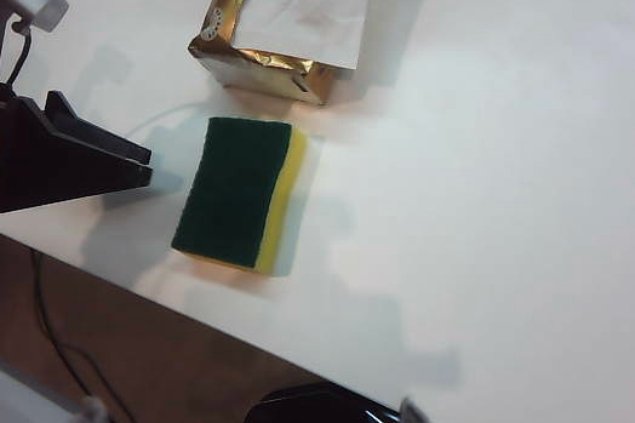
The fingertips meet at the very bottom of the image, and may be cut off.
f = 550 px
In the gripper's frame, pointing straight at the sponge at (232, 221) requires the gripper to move down.
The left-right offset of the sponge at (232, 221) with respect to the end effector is 0.048m left.
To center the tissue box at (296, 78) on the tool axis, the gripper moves 0.005m left and 0.044m down.
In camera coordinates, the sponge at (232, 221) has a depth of 0.376m.
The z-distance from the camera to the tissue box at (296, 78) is 0.367m.
